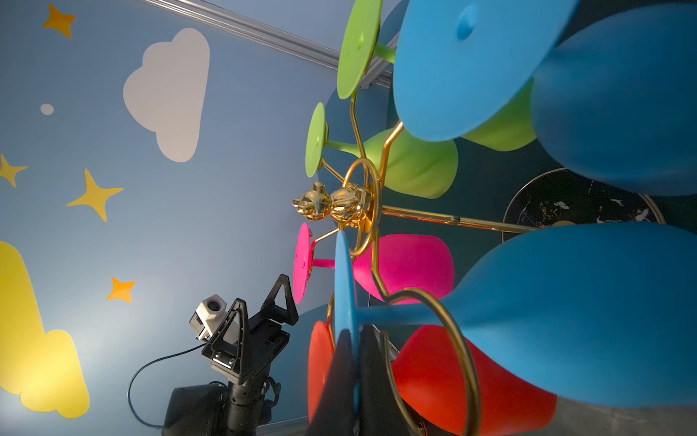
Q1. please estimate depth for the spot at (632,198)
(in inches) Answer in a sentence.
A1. Along the camera's viewing axis, the spot at (632,198) is 9.5 in out.

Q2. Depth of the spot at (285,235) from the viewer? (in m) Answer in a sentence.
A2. The camera is separated from the spot at (285,235) by 0.713 m.

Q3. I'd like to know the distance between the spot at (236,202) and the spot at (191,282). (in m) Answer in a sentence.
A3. The segment joining the spot at (236,202) and the spot at (191,282) has a length of 0.218 m.

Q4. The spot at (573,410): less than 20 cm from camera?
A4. no

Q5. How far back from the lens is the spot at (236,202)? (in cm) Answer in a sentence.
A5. Seen from the camera, the spot at (236,202) lies at a depth of 66.1 cm.

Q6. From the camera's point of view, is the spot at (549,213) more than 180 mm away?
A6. yes

